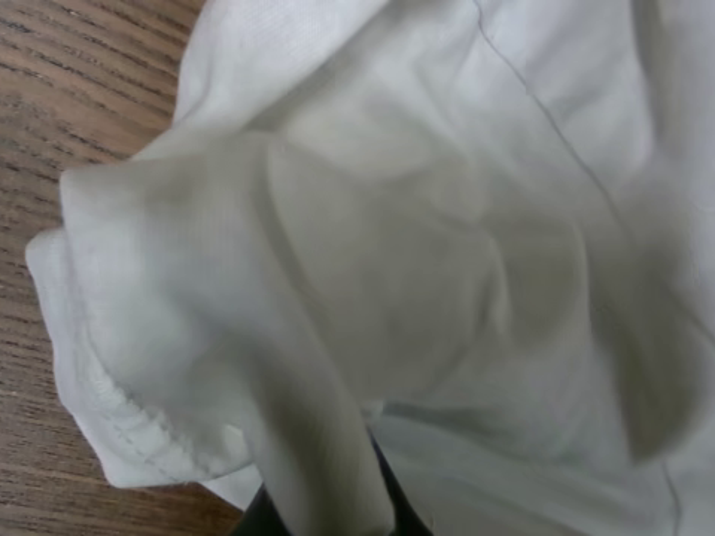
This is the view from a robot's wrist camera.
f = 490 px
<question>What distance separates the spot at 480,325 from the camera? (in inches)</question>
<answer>4.1 inches</answer>
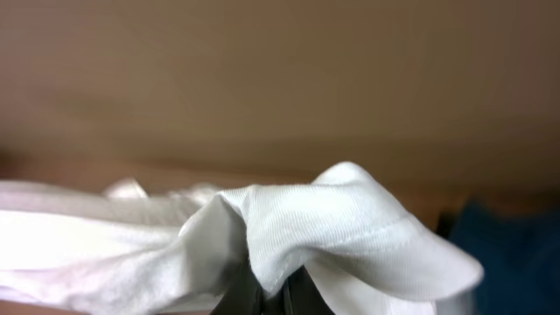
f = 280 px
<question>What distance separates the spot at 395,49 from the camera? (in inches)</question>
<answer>8.3 inches</answer>
